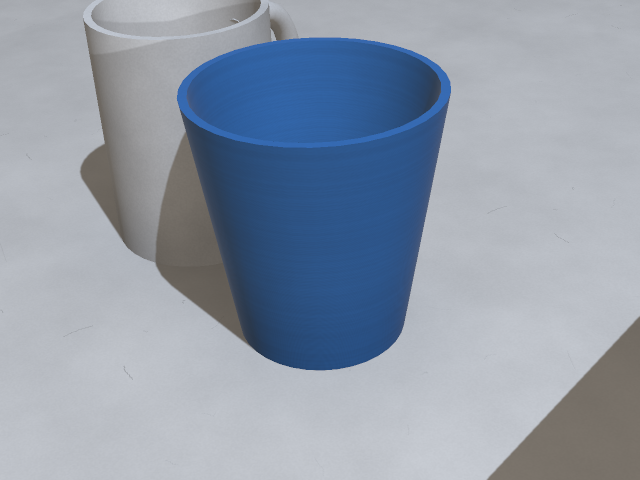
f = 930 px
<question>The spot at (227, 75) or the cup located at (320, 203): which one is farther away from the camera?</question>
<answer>the spot at (227, 75)</answer>
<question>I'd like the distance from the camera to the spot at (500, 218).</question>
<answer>The camera is 398 mm from the spot at (500, 218).</answer>
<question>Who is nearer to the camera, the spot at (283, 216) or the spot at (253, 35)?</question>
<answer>The spot at (283, 216) is closest.</answer>
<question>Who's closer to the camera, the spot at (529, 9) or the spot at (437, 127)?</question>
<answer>The spot at (437, 127) is closer.</answer>
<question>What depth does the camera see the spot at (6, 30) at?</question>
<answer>618 mm from the camera.</answer>
